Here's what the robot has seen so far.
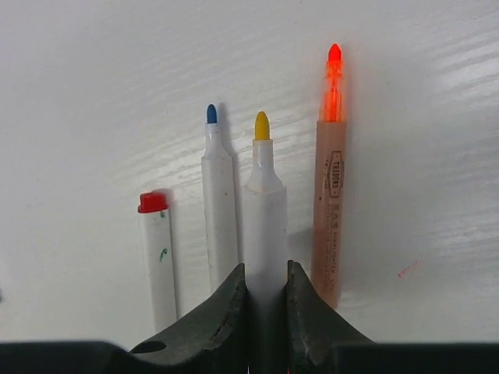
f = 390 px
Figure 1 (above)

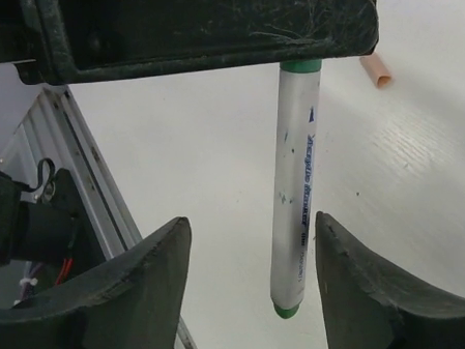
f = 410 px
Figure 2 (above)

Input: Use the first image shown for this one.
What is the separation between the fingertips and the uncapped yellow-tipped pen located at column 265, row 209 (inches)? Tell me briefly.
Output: Roughly 1.8 in.
